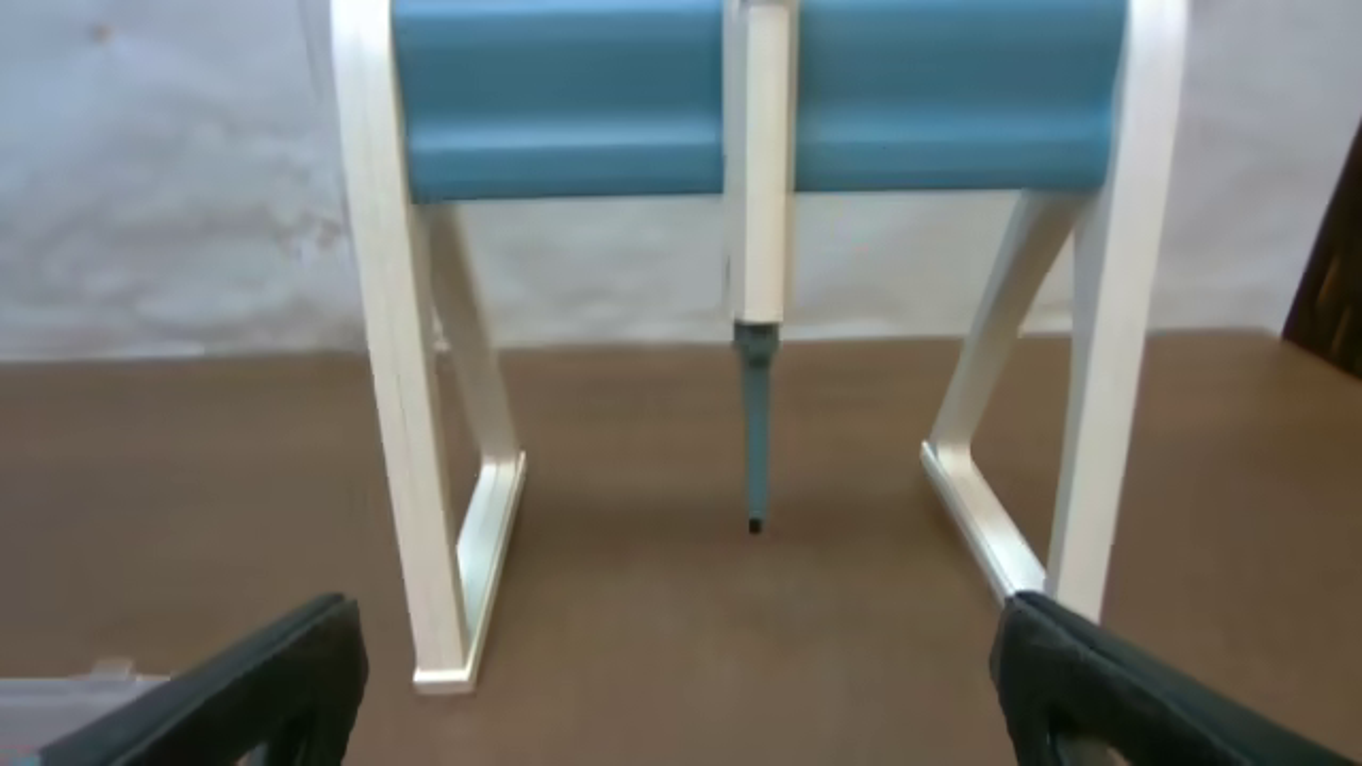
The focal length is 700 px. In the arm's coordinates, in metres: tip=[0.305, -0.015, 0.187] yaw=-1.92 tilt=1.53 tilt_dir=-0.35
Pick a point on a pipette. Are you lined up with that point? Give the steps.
Pipette: pixel (756, 256)
Where the gripper would land if lowered straight down: below the picture
Offset right in the picture ~ 0.025 m
Offset up in the picture ~ 0.166 m
Picture right, in the arm's axes = (cos(yaw), sin(yaw)) = (cos(-1.92), sin(-1.92)) = (-0.342, -0.940)
Picture up, in the arm's axes = (-sin(yaw), cos(yaw)) = (0.940, -0.342)
Move = offset right * picture right + offset up * picture up = 0.025 * (-0.342, -0.940) + 0.166 * (0.940, -0.342) = (0.147, -0.080) m
Goal = tip + move = (0.305, -0.015) + (0.147, -0.080) = (0.452, -0.095) m
Length of the move = sqrt(0.147**2 + (-0.080)**2) = 0.167 m
Lined up (within 0.02 m)? 0.167 >= 0.02, so no
